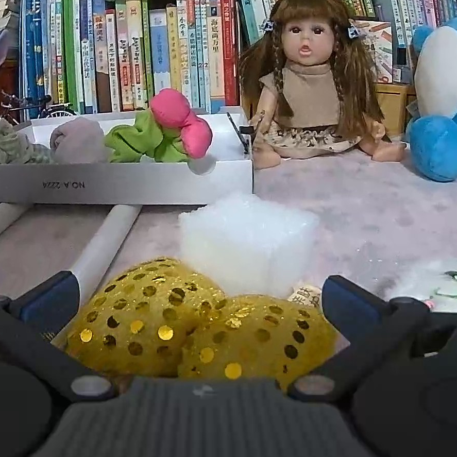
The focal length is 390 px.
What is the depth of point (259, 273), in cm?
18.0
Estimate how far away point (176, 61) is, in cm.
59.3
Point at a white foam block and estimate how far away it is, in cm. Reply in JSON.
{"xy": [248, 241], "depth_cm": 19.0}
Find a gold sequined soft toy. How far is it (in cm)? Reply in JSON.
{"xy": [199, 326], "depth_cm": 14.8}
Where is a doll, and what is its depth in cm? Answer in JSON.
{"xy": [304, 87], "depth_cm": 46.1}
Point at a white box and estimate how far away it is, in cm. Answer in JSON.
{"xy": [90, 182], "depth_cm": 28.8}
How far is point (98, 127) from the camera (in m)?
0.382
